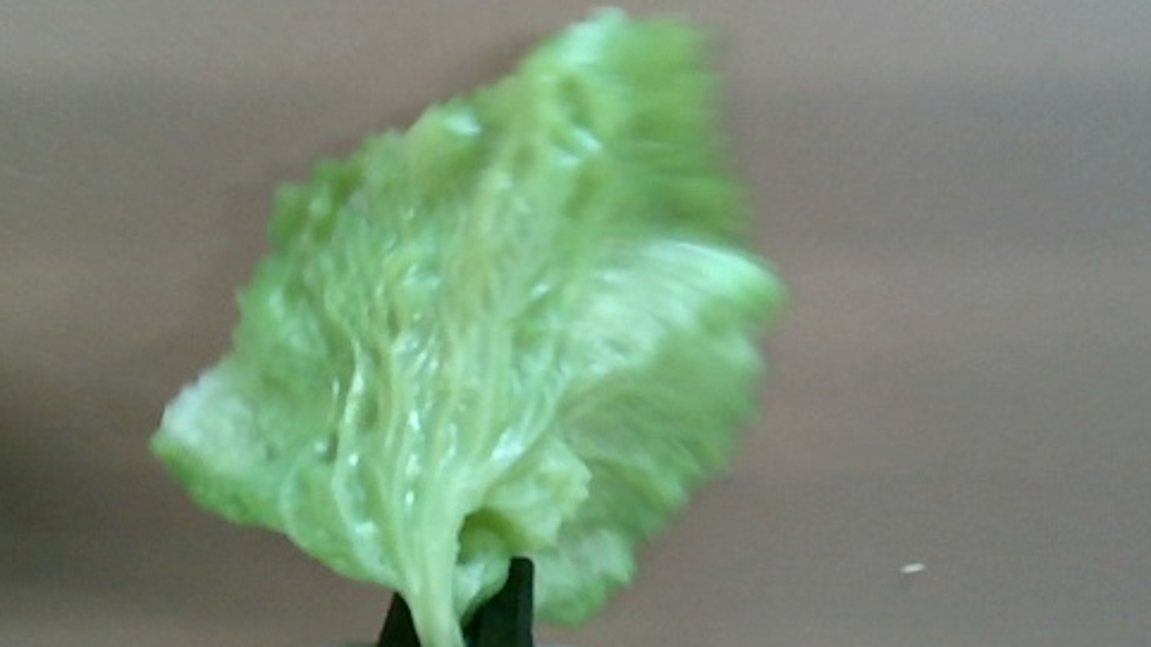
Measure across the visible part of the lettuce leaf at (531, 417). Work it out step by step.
Physical span ≈ 8.8 cm
Edge pixels: (270, 236), (673, 515)
Span in pixels = sqrt((673 - 270)^2 + (515 - 236)^2) = 490 px
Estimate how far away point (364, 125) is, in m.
0.177
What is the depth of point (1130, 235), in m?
0.182
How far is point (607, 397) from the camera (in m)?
0.155
